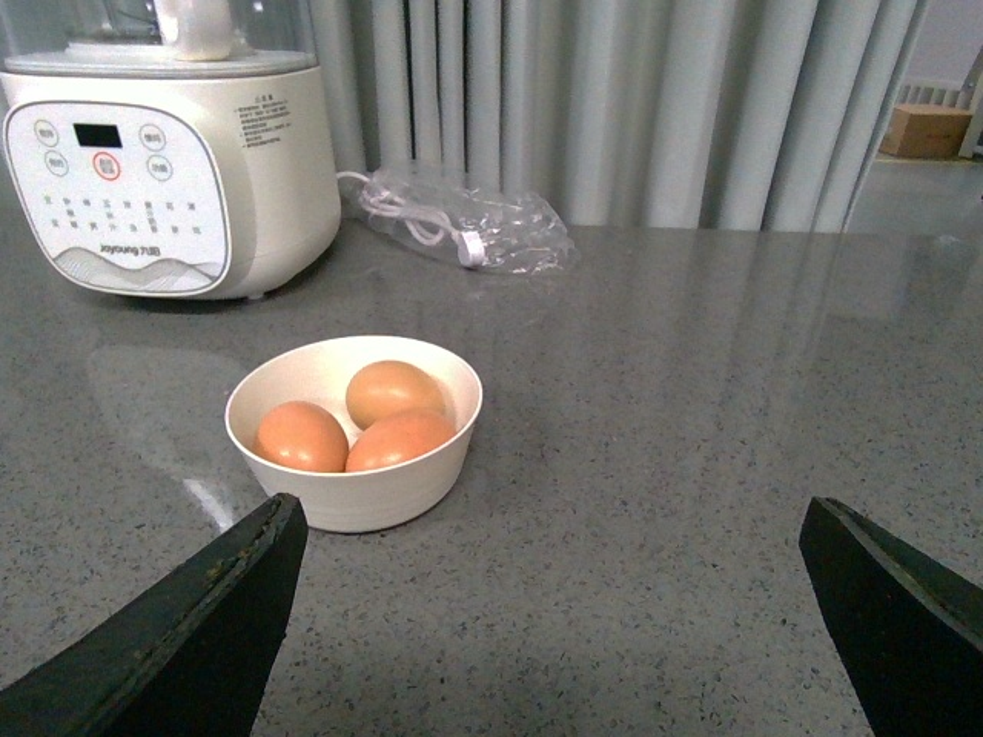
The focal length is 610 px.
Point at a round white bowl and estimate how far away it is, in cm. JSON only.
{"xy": [366, 499], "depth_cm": 25.4}
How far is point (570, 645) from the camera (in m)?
0.228
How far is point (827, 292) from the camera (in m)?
0.534
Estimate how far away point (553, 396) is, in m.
0.380
